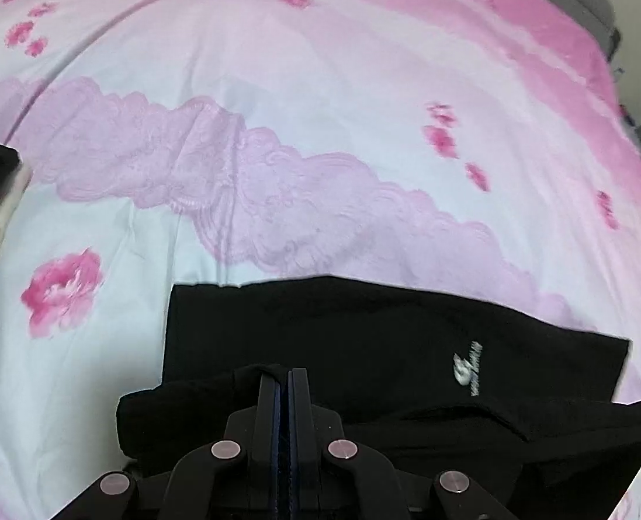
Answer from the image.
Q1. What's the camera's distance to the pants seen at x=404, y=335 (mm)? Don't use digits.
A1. Two hundred sixty-six millimetres

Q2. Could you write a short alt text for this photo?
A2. A black robotic gripper holds dark fabric over a patterned bedspread.

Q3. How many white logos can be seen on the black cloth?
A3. Just one

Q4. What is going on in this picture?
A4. A black gripper is closing on a piece of black cloth with a small white logo, which is lying on a pink and white flowery bed cover.

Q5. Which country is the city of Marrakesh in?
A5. Morocco

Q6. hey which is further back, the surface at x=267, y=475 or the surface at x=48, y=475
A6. The surface at x=48, y=475

